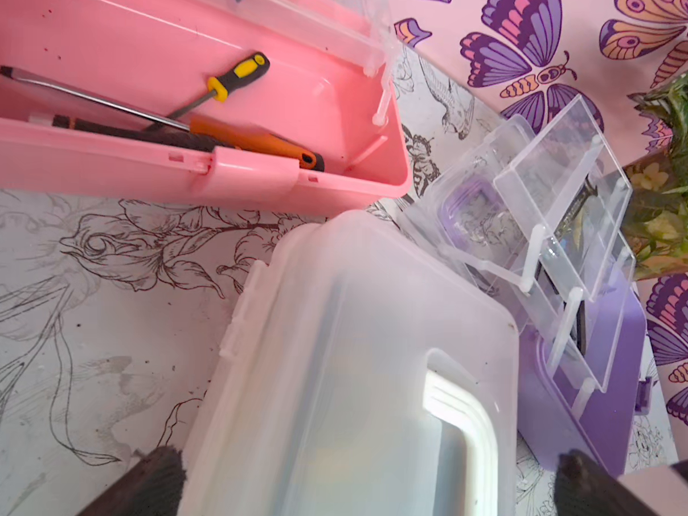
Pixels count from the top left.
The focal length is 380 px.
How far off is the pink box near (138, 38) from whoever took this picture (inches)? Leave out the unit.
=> 11.1
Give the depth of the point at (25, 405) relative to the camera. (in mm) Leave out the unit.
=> 200
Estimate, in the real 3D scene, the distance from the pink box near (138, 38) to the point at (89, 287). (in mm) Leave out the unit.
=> 171
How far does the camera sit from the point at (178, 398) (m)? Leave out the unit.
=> 0.236
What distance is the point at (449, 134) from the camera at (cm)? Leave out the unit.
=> 47.9
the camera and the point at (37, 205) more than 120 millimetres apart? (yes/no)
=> Yes
